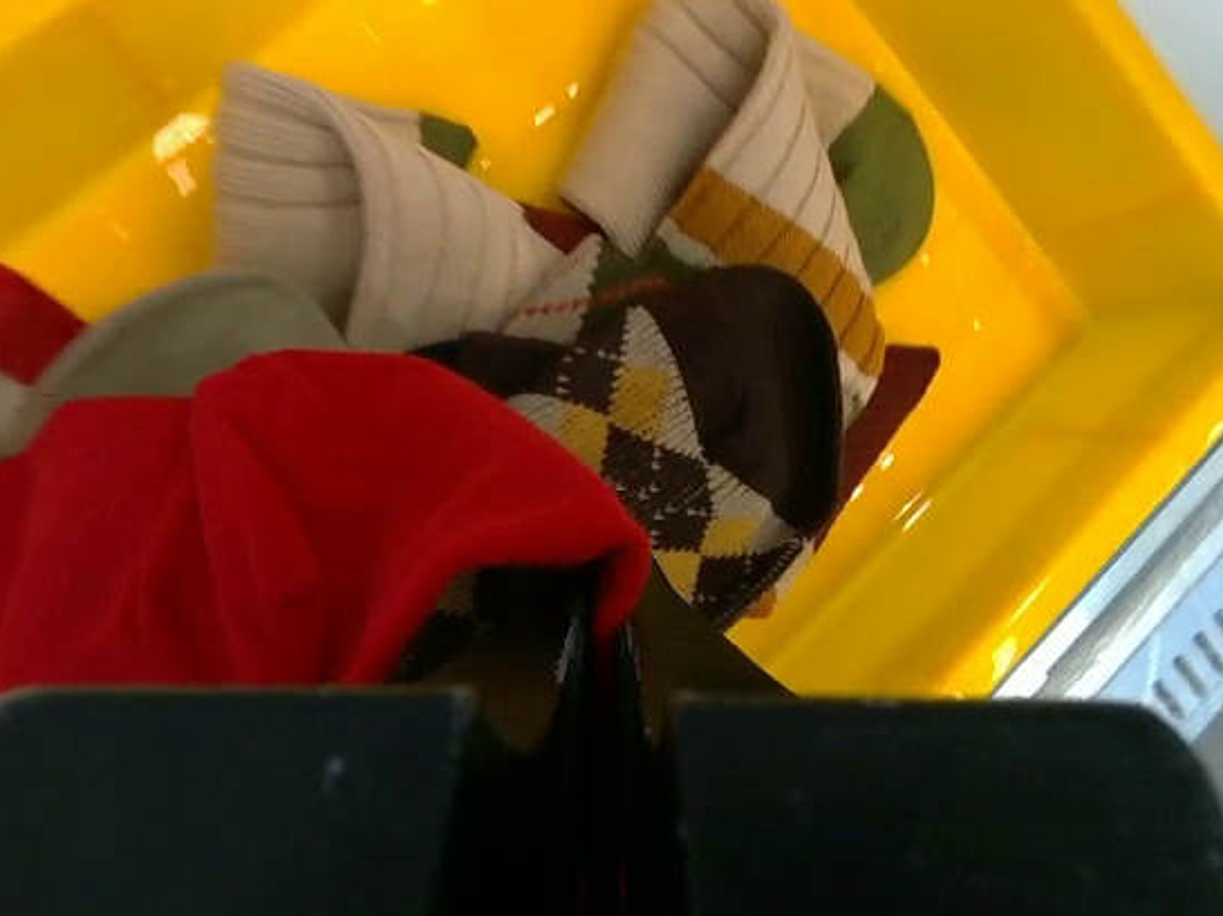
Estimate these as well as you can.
Pushing the argyle sock at x=339, y=200 rightward: does that bring it nearer the image centre? Answer: Yes.
Which side of the image, right or left, is nearer to the argyle sock at x=339, y=200? Answer: Left.
